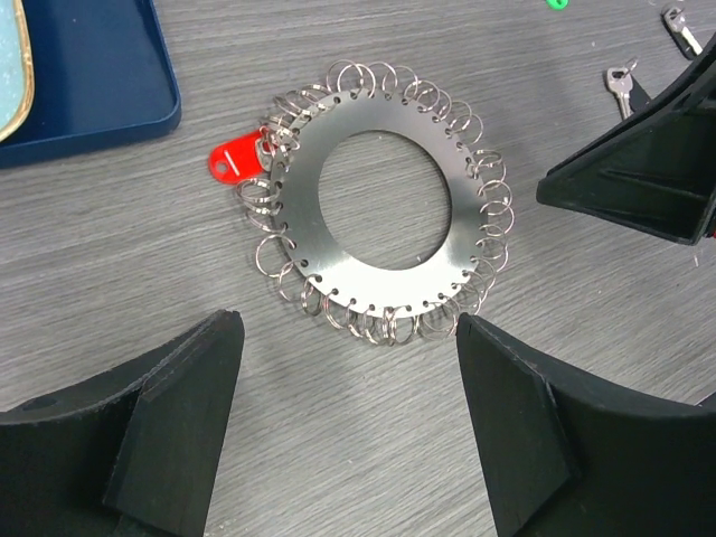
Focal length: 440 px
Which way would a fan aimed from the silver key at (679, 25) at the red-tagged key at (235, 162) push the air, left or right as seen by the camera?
left

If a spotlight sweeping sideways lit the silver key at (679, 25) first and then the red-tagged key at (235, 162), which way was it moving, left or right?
left

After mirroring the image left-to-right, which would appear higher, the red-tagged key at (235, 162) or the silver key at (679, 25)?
the silver key

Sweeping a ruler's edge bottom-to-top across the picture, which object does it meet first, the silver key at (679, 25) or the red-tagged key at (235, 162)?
the red-tagged key

